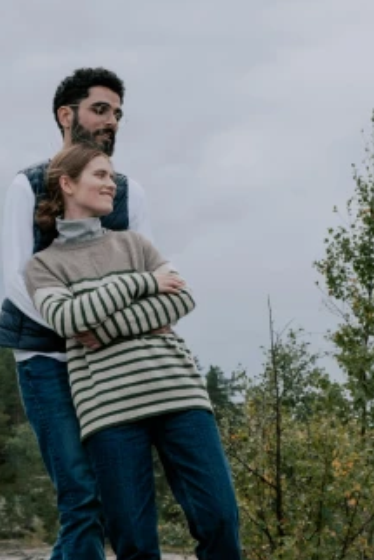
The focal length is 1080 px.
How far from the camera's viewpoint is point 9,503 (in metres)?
74.6

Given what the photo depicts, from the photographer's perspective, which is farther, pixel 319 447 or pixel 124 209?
pixel 319 447

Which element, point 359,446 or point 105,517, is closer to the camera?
point 105,517

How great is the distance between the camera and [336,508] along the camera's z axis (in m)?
8.96

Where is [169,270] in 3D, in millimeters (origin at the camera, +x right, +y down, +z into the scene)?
(-68, -36, 4160)

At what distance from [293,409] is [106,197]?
7722 millimetres

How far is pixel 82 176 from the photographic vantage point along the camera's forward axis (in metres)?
4.21

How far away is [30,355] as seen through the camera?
434 cm

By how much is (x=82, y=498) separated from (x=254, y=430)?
6355 millimetres

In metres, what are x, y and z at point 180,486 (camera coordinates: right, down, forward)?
(-0.03, 0.78, 4.09)

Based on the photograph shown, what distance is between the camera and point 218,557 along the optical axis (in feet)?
13.3

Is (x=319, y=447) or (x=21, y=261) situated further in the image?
(x=319, y=447)

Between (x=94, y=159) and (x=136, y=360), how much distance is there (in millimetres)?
813

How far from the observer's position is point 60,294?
13.3 ft

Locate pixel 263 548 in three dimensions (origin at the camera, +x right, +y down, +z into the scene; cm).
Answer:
(63, 221, 888)

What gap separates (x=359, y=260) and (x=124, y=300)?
45.0 ft

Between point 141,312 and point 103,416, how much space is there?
410 mm

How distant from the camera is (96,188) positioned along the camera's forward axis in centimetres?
419

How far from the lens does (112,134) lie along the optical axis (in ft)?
14.7

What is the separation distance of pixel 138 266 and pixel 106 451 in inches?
30.6

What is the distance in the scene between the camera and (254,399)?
37.4 feet
